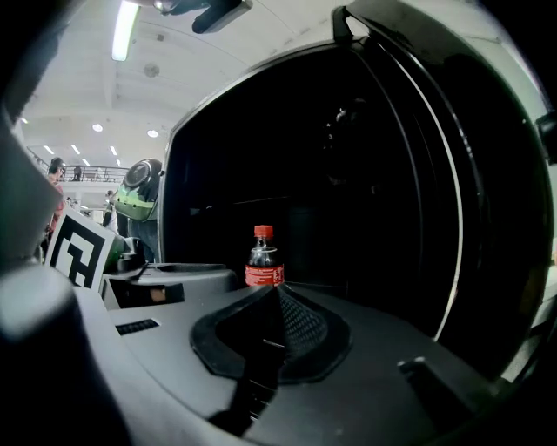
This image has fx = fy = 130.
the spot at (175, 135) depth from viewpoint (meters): 0.219
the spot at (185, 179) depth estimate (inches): 10.4
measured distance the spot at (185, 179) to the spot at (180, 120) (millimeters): 133
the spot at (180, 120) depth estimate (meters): 0.202
